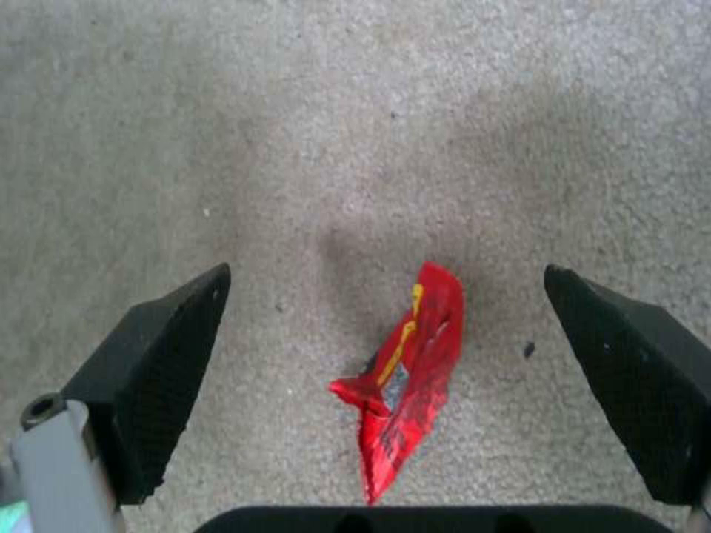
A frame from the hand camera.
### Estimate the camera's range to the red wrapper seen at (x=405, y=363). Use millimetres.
151

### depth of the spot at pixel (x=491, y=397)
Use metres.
0.160

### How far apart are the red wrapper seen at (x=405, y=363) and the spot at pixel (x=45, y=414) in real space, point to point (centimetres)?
11.6

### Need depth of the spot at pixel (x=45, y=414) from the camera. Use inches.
2.6

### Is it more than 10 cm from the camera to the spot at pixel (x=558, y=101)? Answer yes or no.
Yes

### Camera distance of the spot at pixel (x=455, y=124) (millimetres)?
175

